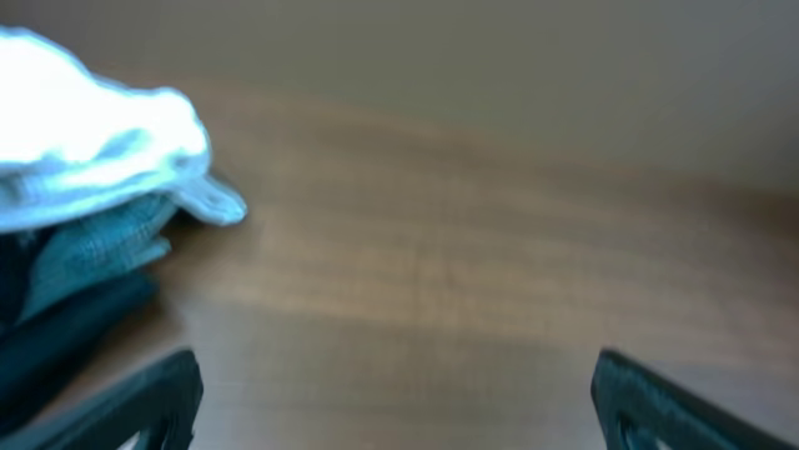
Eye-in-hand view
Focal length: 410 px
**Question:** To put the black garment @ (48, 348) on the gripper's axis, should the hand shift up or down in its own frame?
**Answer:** down

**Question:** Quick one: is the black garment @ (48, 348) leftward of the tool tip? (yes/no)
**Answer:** yes

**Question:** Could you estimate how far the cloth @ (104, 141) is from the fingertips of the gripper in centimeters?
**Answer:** 29.8 cm

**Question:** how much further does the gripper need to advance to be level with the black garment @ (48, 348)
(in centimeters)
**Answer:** 11.7 cm

